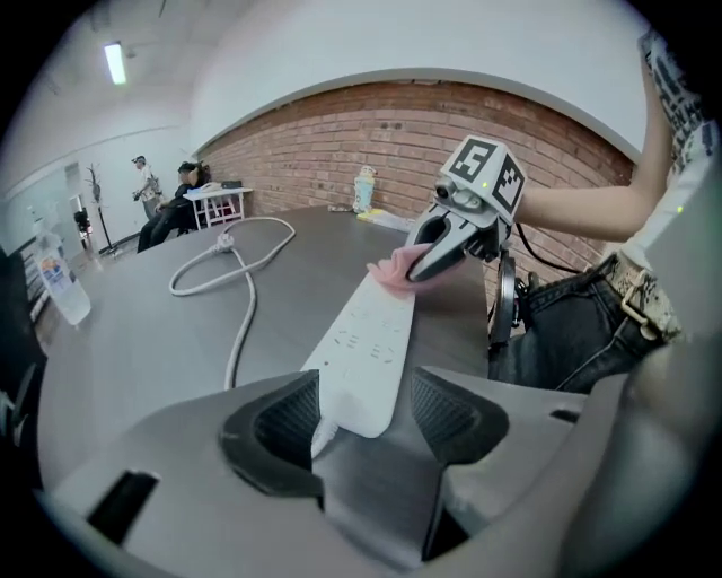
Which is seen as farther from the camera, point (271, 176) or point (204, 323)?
point (271, 176)

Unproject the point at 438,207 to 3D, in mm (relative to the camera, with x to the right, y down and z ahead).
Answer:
(112, -114, 221)

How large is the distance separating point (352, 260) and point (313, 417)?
1.053 feet

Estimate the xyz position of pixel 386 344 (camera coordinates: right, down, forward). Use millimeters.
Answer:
(27, 62, 172)

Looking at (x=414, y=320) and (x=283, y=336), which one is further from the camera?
(x=414, y=320)

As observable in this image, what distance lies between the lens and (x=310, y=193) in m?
1.085

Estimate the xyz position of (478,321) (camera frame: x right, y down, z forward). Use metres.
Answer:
(0.211, 0.063, 0.266)

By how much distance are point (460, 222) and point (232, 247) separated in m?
0.458

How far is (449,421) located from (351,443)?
0.095m

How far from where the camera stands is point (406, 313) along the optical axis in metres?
0.218

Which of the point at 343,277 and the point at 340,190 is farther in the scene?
the point at 340,190

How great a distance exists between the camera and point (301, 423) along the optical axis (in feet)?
0.280

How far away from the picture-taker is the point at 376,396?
0.125 metres

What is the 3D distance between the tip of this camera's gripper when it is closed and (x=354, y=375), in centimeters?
4.1

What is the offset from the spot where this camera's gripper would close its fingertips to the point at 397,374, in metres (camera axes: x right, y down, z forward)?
(0.026, 0.029, 0.036)

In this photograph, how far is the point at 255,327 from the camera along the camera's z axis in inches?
7.65

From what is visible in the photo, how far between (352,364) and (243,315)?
168 mm

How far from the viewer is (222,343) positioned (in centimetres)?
16.5

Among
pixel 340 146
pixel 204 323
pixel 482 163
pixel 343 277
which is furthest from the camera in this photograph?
pixel 340 146

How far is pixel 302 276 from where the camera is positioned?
0.305m

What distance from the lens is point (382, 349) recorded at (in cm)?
16.6

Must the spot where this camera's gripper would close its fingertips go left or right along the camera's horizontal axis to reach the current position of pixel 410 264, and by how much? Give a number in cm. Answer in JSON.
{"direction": "right", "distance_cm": 5.5}

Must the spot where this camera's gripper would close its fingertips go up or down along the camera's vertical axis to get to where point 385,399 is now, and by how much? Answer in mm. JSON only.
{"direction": "down", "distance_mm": 40}

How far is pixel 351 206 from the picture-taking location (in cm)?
92.2

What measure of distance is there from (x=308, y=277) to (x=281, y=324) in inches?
4.63

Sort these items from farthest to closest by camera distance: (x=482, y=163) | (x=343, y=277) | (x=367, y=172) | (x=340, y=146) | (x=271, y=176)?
(x=271, y=176)
(x=340, y=146)
(x=367, y=172)
(x=343, y=277)
(x=482, y=163)

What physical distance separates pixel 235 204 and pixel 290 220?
1.536 meters
